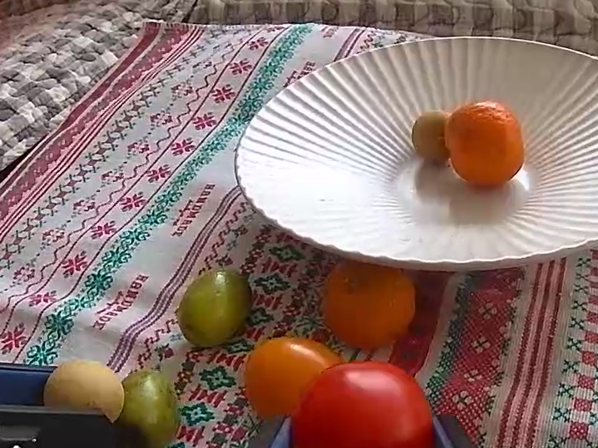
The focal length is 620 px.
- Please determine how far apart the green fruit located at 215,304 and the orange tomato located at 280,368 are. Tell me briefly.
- Straight line: 5.0 cm.
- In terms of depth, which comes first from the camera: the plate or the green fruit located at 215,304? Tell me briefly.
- I'd say the green fruit.
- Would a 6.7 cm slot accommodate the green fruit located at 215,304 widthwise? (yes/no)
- Yes
